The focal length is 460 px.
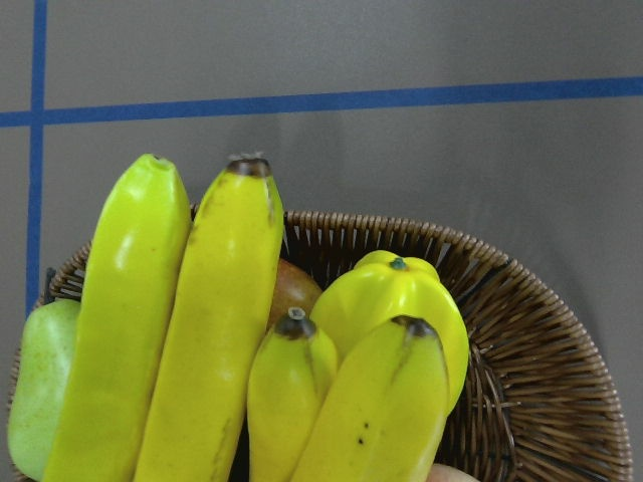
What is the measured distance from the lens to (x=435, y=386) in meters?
0.140

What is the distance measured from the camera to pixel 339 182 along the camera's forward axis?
268 mm

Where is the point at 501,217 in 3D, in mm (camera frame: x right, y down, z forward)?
(98, -12, 252)

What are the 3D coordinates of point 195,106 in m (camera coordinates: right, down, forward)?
(-0.078, -0.082, 0.286)

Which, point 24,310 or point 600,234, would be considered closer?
point 600,234

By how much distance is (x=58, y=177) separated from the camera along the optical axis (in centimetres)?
30.3

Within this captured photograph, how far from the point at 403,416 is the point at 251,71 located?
21.9 cm

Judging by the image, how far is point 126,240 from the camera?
16.8cm

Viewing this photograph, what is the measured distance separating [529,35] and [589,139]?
0.064 meters

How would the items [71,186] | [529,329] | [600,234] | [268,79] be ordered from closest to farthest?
[529,329] < [600,234] < [268,79] < [71,186]

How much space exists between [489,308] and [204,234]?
0.146 m

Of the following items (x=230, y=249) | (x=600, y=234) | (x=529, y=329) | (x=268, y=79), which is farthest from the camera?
(x=268, y=79)

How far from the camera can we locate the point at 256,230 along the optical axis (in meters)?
0.167

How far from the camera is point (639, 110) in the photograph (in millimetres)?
240

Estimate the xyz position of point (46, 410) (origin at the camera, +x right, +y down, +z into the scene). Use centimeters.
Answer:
(-12.7, 7.9, 21.3)

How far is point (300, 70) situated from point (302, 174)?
61mm

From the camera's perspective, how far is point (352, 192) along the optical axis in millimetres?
267

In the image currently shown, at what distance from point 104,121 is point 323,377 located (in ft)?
0.748

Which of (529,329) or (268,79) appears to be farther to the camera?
(268,79)

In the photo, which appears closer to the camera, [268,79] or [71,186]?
[268,79]

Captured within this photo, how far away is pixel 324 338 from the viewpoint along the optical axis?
0.561 ft

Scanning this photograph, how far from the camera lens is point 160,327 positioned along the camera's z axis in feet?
0.586

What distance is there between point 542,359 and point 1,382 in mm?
334
